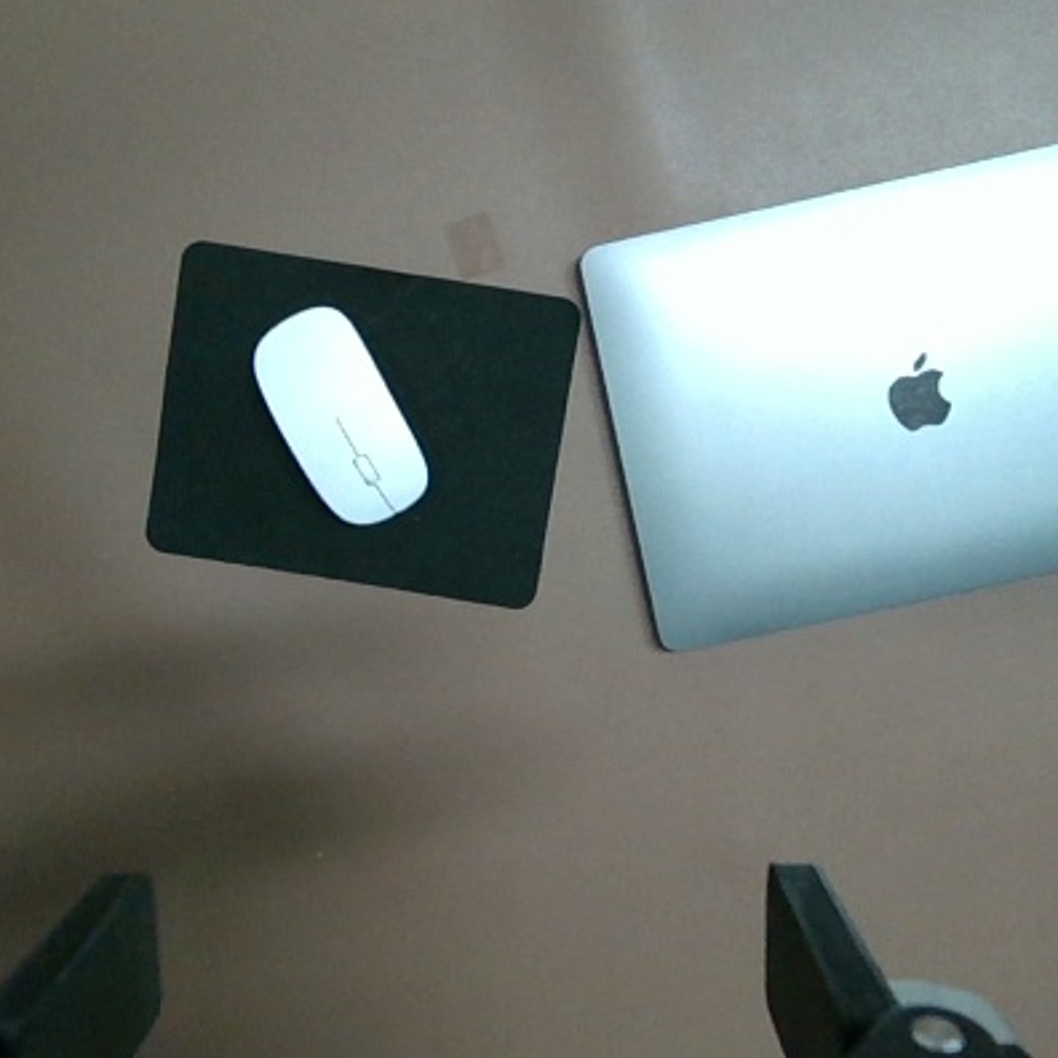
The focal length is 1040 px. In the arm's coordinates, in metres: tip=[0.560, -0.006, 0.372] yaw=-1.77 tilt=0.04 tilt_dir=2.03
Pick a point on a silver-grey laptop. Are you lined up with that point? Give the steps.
Silver-grey laptop: pixel (936, 383)
Where the gripper would land: (536, 538)
Gap right in the image ≈ 0.202 m
Gap up in the image ≈ 0.076 m
Image right, in the arm's axes = (cos(yaw), sin(yaw)) = (cos(-1.77), sin(-1.77)) = (-0.198, -0.980)
Image up, in the arm's axes = (-sin(yaw), cos(yaw)) = (0.980, -0.198)
Move = gap right × image right + gap up × image up = 0.202 × (-0.198, -0.980) + 0.076 × (0.980, -0.198) = (0.034, -0.213) m
New position = tip + move = (0.560, -0.006) + (0.034, -0.213) = (0.594, -0.219) m
Length of the move = √(0.034² + (-0.213)²) = 0.216 m
Lined up (within 0.02 m)? 0.216 ≥ 0.02, so no
